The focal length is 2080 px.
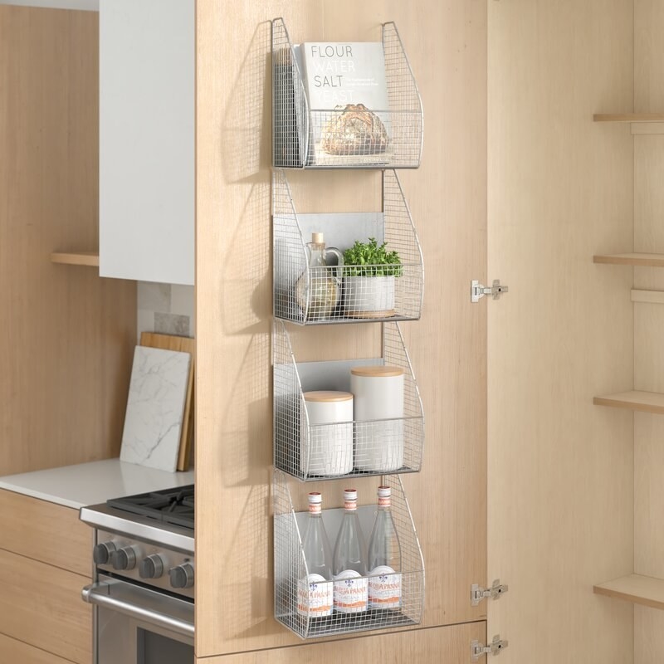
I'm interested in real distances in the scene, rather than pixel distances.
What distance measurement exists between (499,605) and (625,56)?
1.49 m

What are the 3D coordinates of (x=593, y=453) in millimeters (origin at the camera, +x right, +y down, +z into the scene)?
(678, 315, 5389)

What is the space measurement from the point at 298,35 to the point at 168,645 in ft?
5.16

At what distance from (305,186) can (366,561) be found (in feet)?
2.74

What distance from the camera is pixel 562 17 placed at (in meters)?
5.06

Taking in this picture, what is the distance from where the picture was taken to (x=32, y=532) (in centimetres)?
570

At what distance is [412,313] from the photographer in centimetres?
459

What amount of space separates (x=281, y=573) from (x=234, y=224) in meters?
0.77

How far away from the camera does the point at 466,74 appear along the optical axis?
474 centimetres

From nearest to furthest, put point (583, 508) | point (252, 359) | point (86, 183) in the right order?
point (252, 359), point (583, 508), point (86, 183)

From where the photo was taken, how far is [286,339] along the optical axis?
446 centimetres

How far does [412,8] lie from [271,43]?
0.40 m

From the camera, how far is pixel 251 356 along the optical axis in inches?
175

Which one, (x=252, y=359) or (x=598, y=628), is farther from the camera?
(x=598, y=628)

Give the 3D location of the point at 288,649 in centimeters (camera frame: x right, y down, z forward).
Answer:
(-10, 70, 457)

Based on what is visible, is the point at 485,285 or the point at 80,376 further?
the point at 80,376

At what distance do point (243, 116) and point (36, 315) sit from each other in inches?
76.1

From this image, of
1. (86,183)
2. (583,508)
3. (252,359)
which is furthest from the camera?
(86,183)

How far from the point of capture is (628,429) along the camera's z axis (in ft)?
18.4

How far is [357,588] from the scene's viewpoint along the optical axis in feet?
14.2

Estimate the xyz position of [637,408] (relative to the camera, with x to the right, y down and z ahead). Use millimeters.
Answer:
(767, 192, 5218)

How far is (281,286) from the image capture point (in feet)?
14.6

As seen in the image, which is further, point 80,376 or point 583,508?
point 80,376
